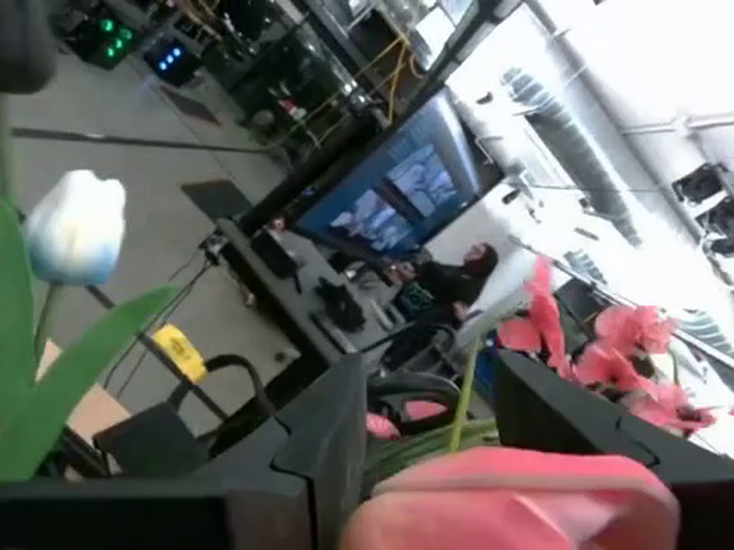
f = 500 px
(1) Point to a pink tulip bud.
Solution: (x=506, y=488)
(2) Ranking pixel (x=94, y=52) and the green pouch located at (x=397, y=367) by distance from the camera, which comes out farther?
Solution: Not in this picture
